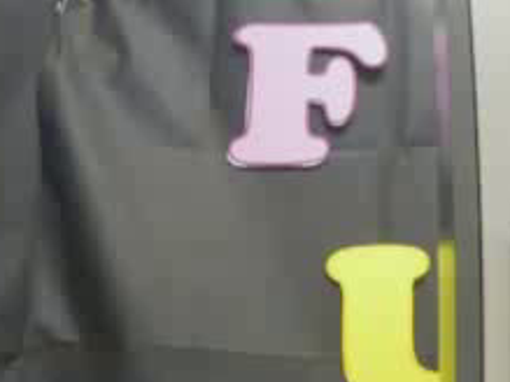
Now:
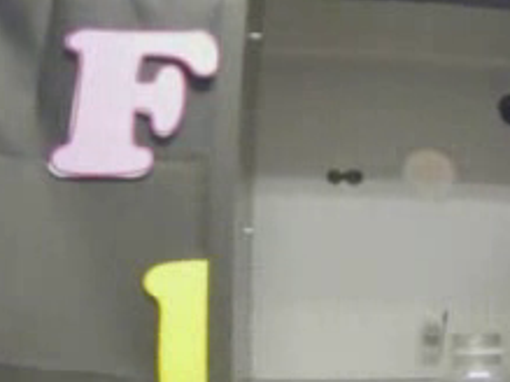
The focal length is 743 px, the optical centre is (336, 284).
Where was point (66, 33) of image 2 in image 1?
[233, 28]
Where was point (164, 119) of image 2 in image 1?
[337, 110]
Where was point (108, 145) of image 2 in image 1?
[284, 135]
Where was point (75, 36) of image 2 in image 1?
[243, 30]
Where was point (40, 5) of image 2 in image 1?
[205, 2]
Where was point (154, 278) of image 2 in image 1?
[337, 263]
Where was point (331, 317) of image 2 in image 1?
out of view
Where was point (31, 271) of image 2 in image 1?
[218, 260]
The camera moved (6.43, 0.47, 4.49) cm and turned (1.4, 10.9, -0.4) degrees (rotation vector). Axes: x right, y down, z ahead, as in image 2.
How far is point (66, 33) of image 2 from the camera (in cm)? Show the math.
In image 1: (233, 28)
Lens distortion: too large to triangulate
Depth by eye ≈ 134.3 cm
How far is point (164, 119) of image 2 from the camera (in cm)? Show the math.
In image 1: (337, 110)
Lens distortion: too large to triangulate
Depth by eye ≈ 132.7 cm
